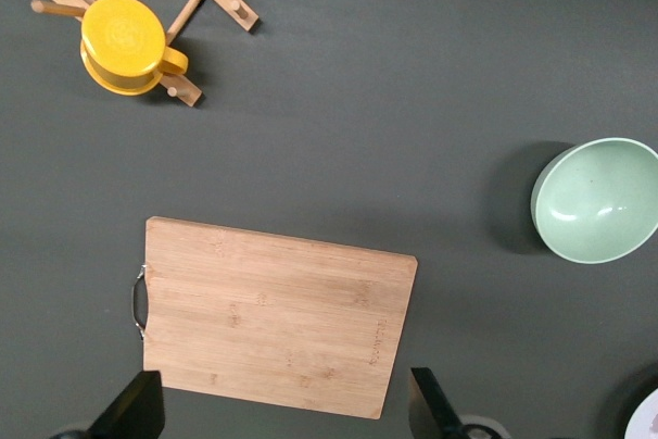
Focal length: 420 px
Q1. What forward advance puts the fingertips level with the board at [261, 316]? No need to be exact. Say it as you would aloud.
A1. Thirty-seven centimetres.

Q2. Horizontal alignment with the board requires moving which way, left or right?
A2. Left.

